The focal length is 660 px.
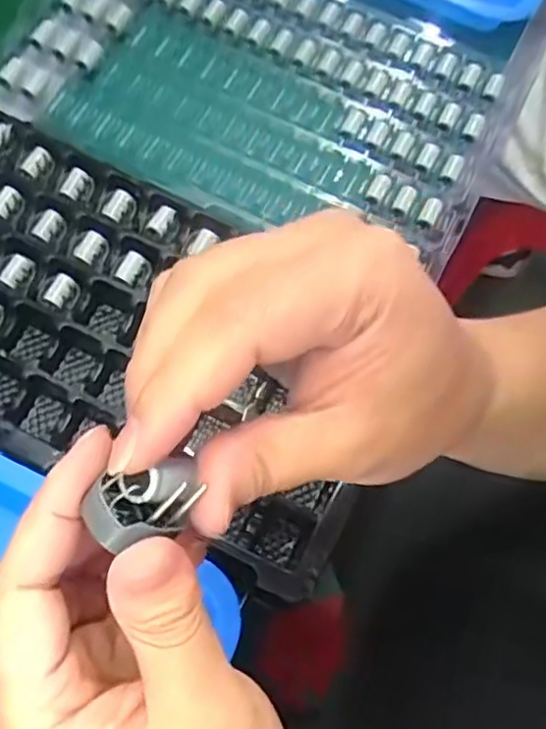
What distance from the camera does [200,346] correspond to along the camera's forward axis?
164 millimetres

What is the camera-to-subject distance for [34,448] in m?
0.368

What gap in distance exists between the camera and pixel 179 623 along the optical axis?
0.166m

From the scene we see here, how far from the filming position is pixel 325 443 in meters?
0.192

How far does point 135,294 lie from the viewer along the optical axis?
16.57 inches

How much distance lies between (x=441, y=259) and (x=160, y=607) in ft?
1.212

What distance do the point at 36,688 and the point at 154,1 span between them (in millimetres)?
526

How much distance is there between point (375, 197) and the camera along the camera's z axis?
0.487m

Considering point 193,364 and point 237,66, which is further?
point 237,66

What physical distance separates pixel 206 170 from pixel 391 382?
0.336m

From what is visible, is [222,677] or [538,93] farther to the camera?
[538,93]

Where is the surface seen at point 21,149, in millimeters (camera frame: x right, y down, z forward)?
(-175, -146, 454)

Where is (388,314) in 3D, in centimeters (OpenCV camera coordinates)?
(3.0, -1.3, 18.4)

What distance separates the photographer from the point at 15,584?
16.5 centimetres

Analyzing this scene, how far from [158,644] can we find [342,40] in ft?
1.645

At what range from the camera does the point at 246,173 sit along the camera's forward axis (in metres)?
0.488

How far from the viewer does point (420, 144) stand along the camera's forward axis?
1.682 feet

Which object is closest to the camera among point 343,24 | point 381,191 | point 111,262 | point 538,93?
point 111,262

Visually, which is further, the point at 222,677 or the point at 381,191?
the point at 381,191

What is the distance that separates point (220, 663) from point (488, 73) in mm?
520

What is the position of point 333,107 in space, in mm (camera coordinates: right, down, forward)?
(42, -190, 521)

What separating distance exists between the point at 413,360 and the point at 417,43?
17.42 inches

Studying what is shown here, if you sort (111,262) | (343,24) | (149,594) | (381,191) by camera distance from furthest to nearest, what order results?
(343,24)
(381,191)
(111,262)
(149,594)
